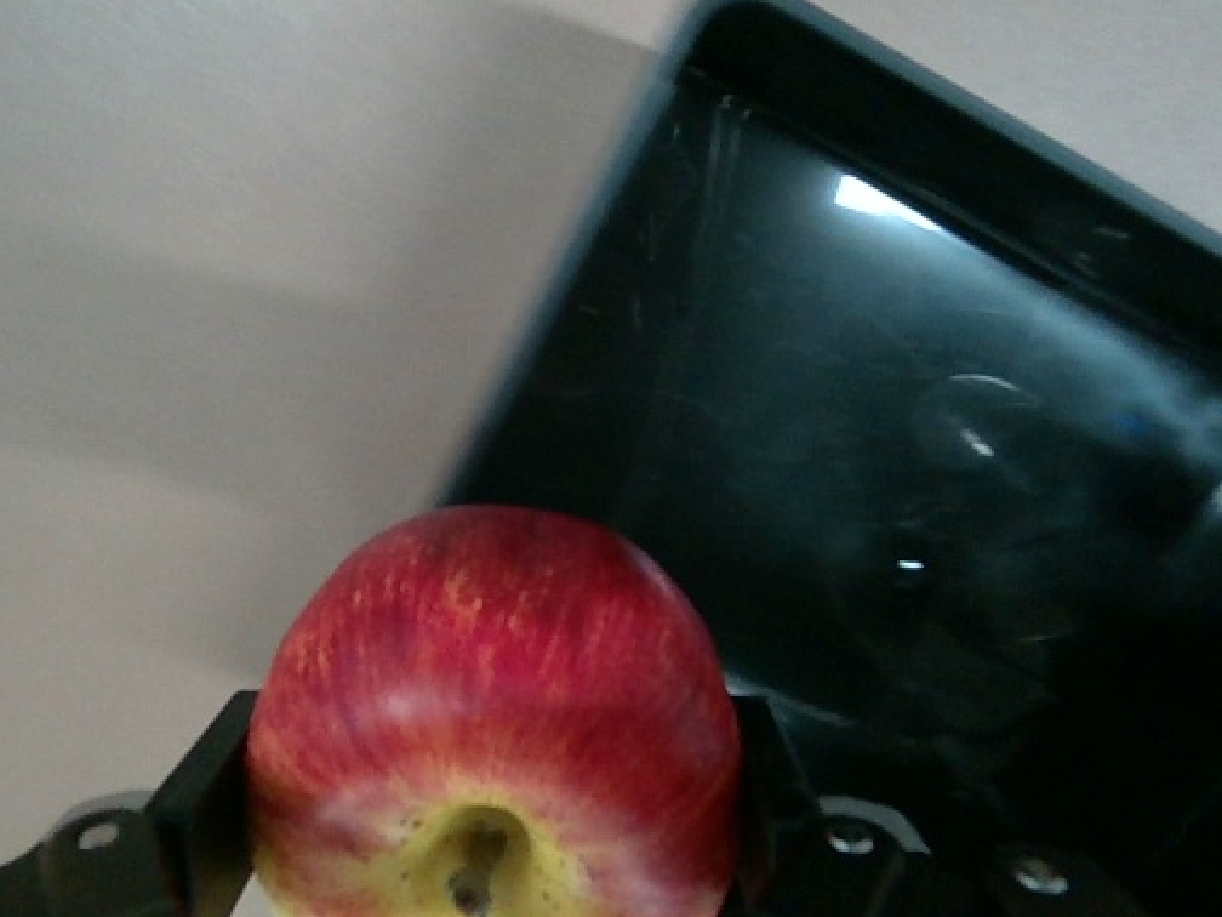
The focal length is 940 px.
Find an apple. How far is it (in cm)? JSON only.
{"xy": [495, 745], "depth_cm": 11.3}
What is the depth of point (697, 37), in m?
0.20
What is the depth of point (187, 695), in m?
0.35
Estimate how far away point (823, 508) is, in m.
0.32
